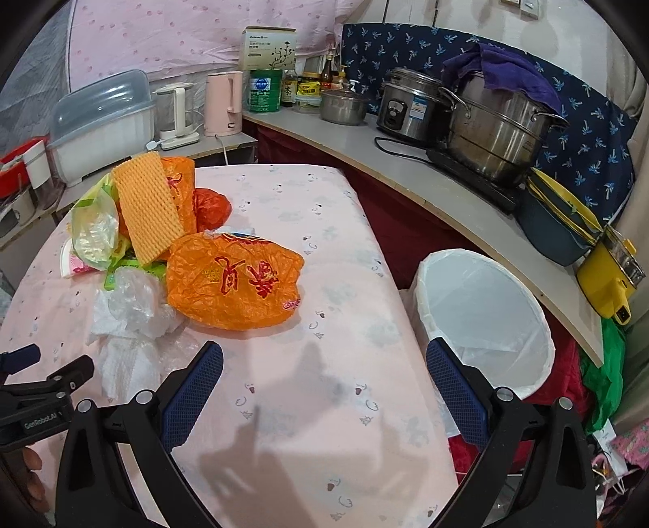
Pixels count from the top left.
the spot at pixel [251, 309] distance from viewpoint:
22 centimetres
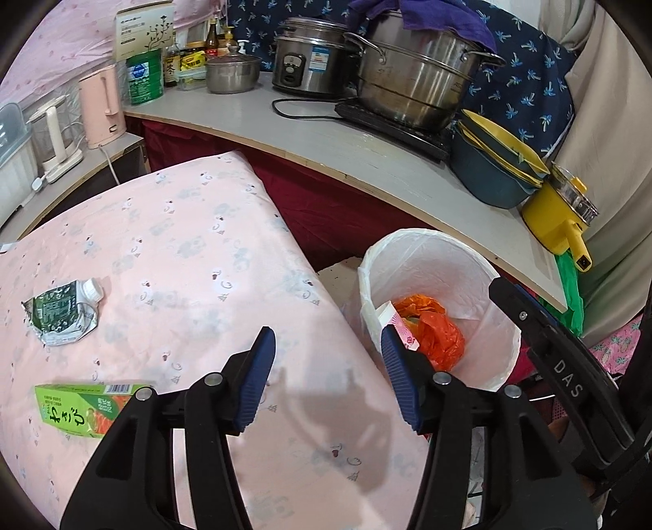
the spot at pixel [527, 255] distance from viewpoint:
37 centimetres
